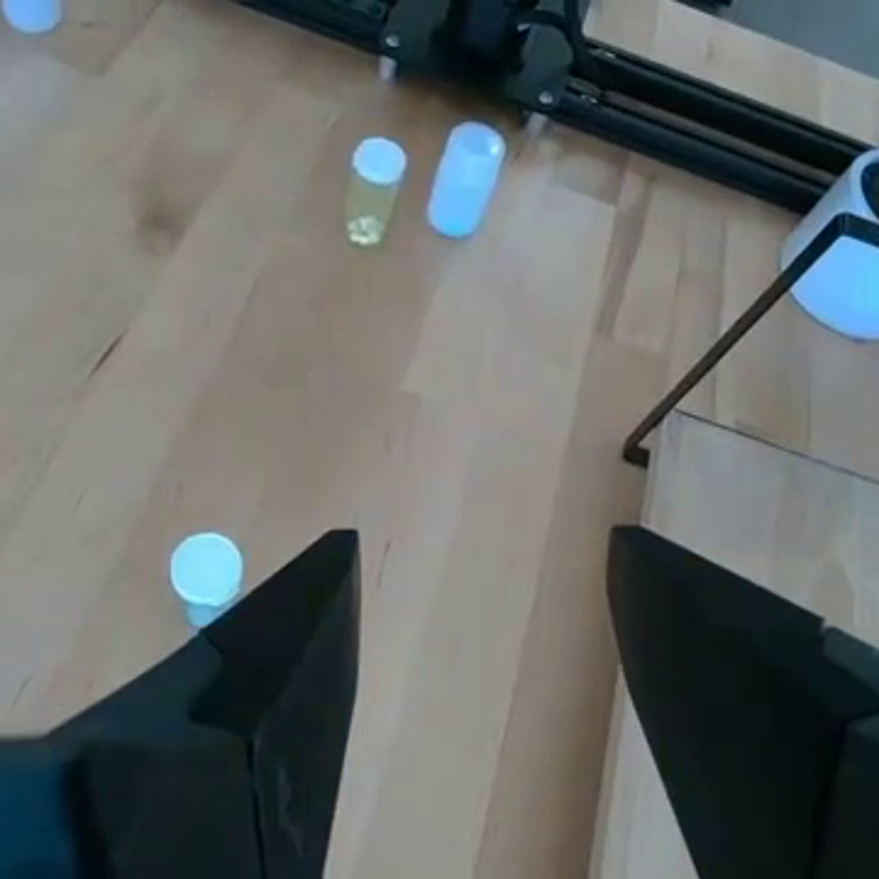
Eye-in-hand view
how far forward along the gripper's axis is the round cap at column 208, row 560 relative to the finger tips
About 0.17 m along the axis.
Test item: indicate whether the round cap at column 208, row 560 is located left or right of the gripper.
Left, as far as I can tell.
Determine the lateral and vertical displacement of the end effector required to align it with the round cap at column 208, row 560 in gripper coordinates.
Move 0.09 m left and 0.09 m down.
